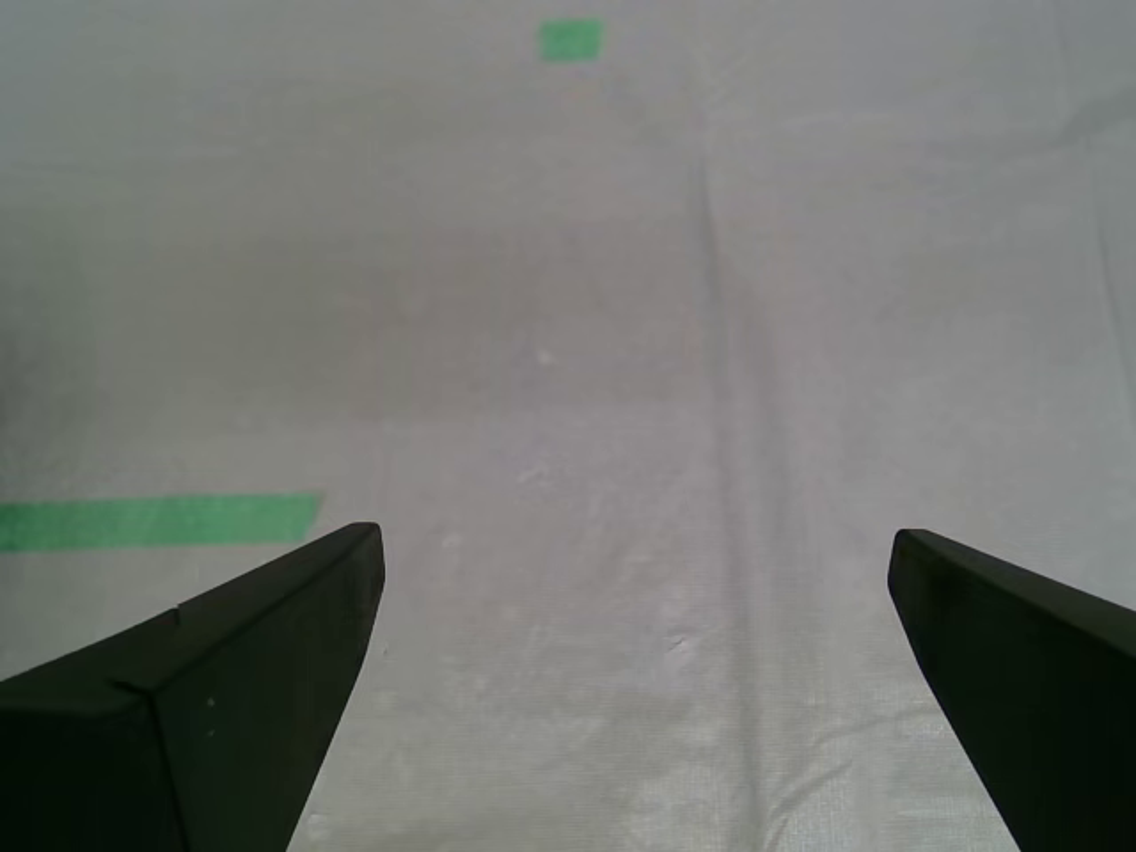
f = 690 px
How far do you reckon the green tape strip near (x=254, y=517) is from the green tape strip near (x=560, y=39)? Around 9.9 inches.
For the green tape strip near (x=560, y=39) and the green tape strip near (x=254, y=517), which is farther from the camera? The green tape strip near (x=560, y=39).
